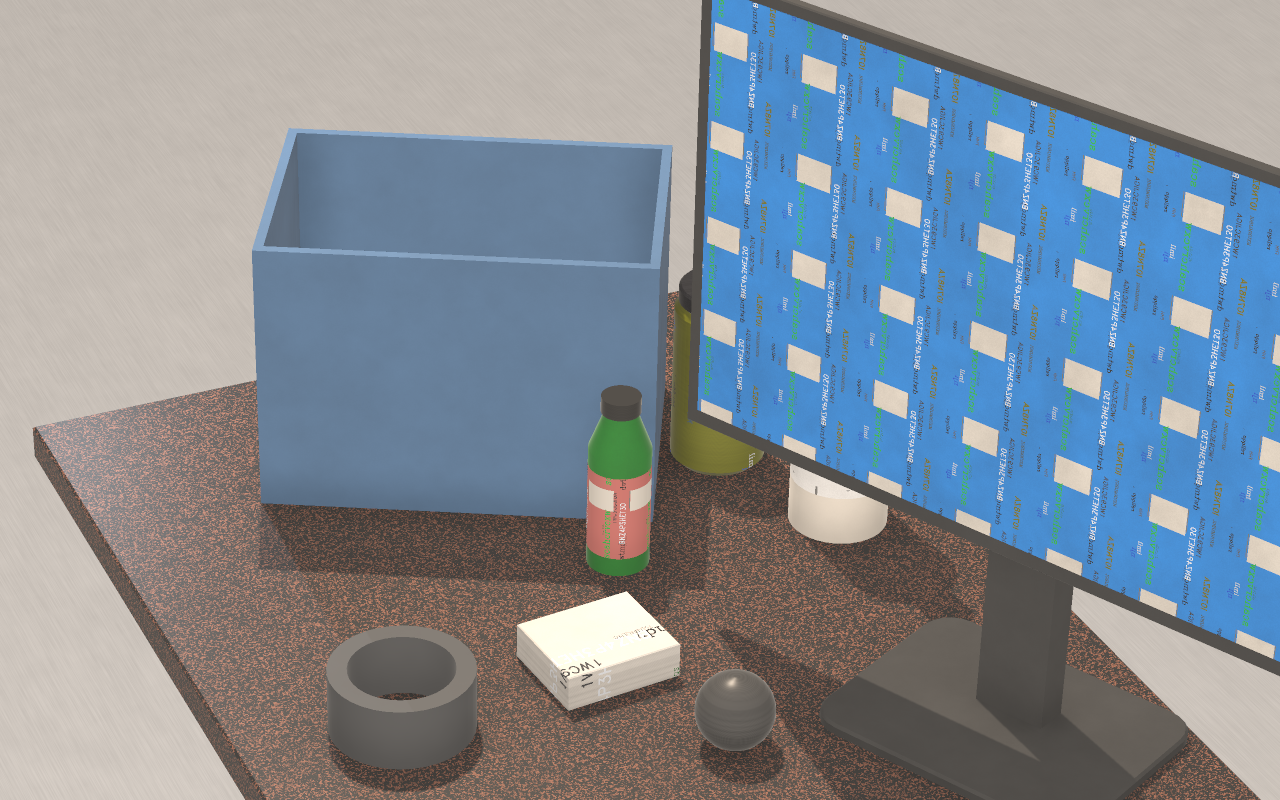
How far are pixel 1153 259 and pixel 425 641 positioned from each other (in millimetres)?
595

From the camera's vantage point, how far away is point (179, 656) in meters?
2.614

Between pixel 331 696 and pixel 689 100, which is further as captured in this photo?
pixel 689 100

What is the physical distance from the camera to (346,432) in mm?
2754

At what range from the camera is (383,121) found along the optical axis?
5.035 meters

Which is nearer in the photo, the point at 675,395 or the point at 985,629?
the point at 985,629

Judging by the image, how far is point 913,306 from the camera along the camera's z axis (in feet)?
8.044

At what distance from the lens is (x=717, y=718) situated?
2500mm

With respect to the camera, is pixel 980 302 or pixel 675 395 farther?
pixel 675 395

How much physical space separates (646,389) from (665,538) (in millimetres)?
121

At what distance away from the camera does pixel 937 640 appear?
2.635 metres

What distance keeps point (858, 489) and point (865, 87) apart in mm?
308

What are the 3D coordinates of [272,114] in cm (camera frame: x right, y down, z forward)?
(-50.8, -39.5, 504.5)

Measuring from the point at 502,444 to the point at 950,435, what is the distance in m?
0.418

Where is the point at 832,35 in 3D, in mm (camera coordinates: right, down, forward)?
(127, -240, 2403)

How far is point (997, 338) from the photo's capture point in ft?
7.924

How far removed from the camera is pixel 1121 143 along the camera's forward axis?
2286mm
